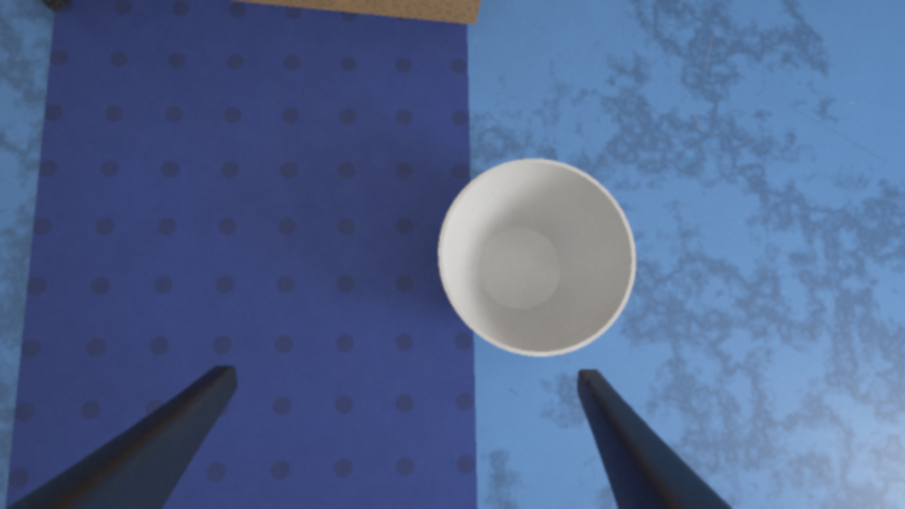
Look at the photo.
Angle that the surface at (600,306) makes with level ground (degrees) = 67
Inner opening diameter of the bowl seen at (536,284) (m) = 0.08
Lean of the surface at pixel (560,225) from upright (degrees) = 32
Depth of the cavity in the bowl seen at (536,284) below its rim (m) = 0.04
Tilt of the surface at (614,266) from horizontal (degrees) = 68
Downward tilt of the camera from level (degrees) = 80
